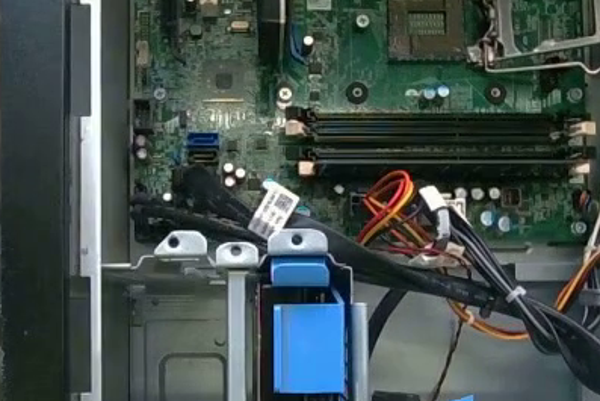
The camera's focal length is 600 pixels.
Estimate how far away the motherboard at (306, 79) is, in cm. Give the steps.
Real size ≈ 24.2 cm
Edge pixels: (133, 79), (584, 79)
Size in the image = 584 - 133 = 451 px
Depth = focal length · real size / size in the image = 600 · 24.2 / 451 = 32.2 cm
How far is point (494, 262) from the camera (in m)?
0.26
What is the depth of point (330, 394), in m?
0.18
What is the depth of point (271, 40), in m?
0.27
